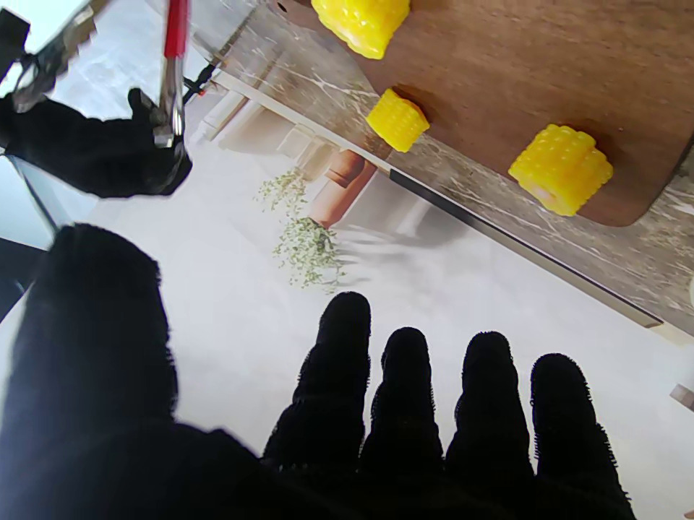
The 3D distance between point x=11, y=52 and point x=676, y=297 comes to 576 mm.
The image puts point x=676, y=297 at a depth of 338 mm.
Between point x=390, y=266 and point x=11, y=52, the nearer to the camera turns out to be point x=11, y=52.
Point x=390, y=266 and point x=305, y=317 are 181 mm apart.
